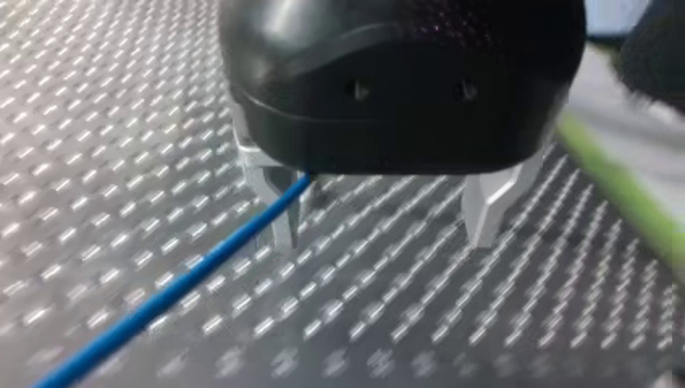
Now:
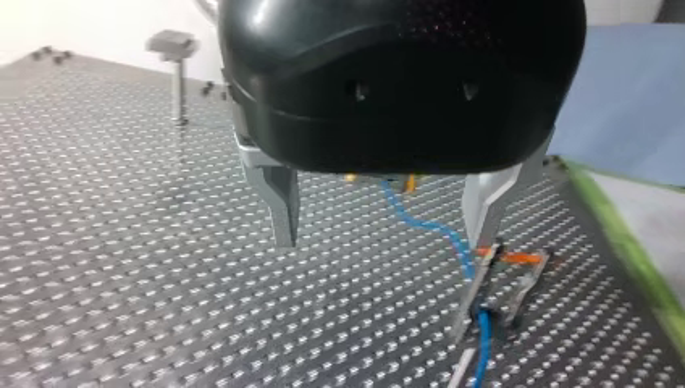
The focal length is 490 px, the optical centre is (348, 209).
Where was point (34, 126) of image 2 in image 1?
out of view
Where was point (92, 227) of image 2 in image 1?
out of view
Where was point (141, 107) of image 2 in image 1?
out of view
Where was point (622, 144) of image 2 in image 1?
out of view
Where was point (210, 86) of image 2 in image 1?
out of view
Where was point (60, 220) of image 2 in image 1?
out of view
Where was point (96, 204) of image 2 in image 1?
out of view
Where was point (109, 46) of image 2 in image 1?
out of view
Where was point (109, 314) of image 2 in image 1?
out of view
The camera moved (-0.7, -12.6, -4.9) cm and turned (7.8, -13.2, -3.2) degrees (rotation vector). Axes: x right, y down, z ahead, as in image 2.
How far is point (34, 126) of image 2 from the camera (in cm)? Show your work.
In image 1: out of view, so can't triangulate
Estimated depth ≈ 54.8 cm
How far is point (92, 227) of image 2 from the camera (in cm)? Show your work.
In image 1: out of view, so can't triangulate
Estimated depth ≈ 43.0 cm
